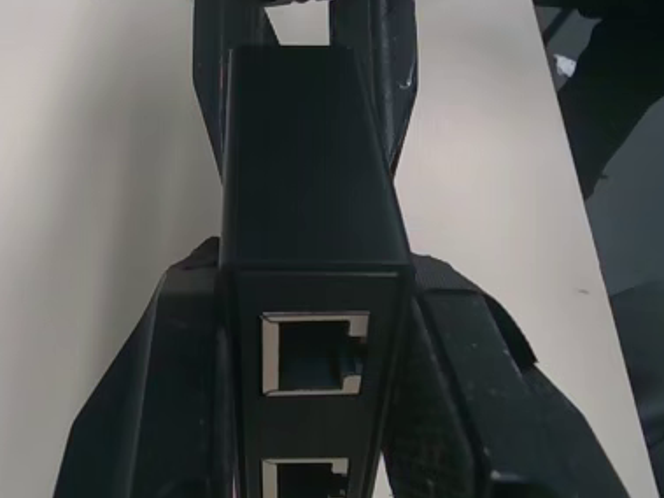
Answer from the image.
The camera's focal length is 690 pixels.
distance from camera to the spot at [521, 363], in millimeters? ~70 mm
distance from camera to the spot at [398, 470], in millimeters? ~83 mm
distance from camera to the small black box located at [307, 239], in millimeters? ~74 mm
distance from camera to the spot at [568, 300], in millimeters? ~263 mm
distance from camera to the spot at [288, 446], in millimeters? ~86 mm
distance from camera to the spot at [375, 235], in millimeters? ~76 mm
